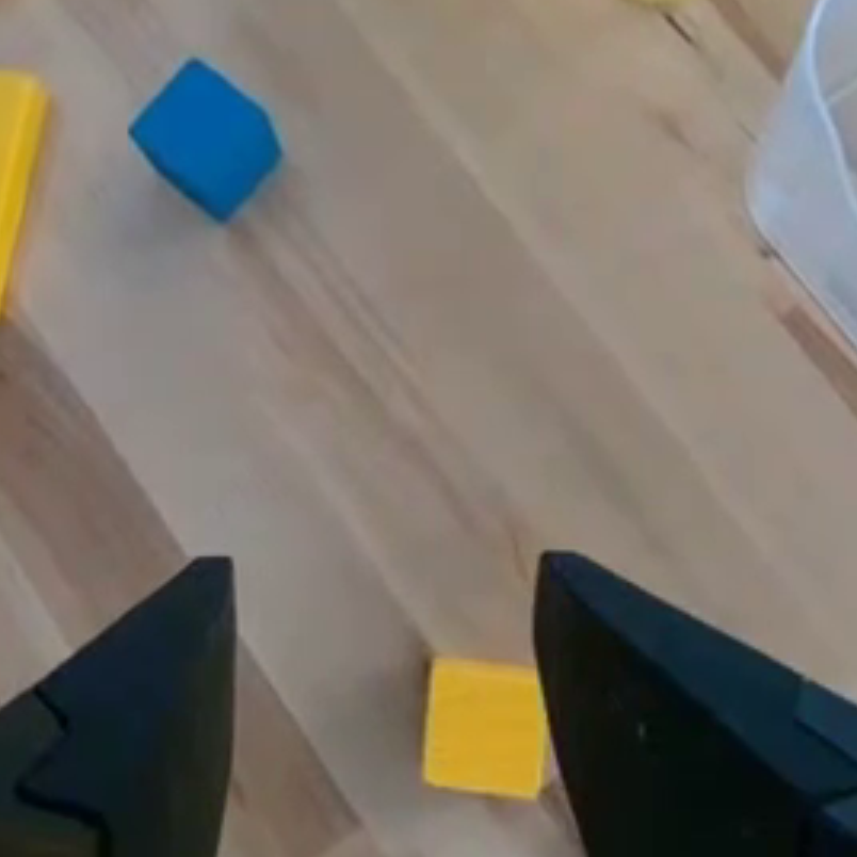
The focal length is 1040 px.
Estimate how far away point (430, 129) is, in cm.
31.8
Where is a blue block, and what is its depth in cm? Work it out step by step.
Location: (206, 139)
Edges: (158, 97), (261, 182)
Span in the image = √((261 − 158)² + (182 − 97)²) = 134 px
Physical span ≈ 3.9 cm
Distance = focal length × physical span / span in the image = 1040 × 3.9 / 134 = 30.3 cm
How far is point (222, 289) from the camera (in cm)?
31.9
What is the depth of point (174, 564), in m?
0.31
